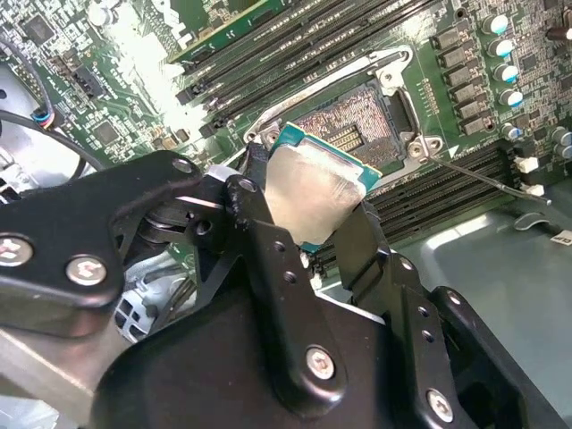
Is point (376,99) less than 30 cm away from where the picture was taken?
yep
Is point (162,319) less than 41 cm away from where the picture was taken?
yep
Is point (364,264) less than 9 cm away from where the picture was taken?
nope
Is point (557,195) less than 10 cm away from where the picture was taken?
nope
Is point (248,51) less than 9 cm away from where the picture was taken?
nope
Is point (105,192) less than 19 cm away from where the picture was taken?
yep
